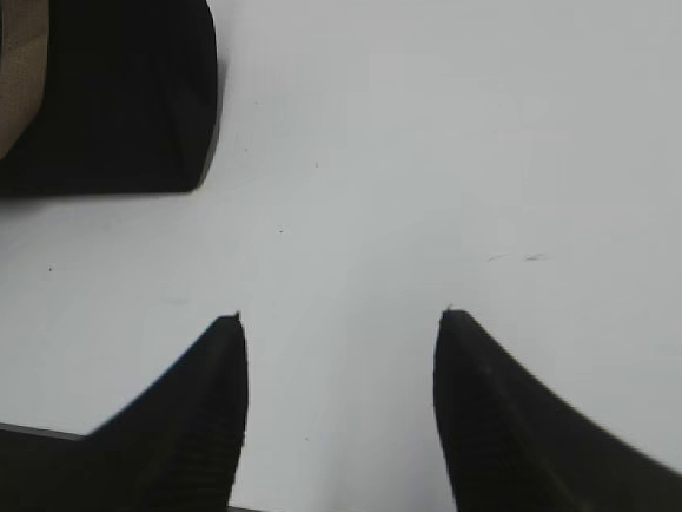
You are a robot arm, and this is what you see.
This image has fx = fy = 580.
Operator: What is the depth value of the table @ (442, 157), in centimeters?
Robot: Maybe 41.9 cm.
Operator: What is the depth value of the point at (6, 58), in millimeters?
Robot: Close to 323 mm.
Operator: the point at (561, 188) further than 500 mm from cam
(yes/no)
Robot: no
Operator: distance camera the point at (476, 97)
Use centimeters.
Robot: I'd estimate 45.1 cm.
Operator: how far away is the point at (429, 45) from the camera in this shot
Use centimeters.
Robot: Looks like 48.6 cm.
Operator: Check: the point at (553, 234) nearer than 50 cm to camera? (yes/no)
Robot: yes
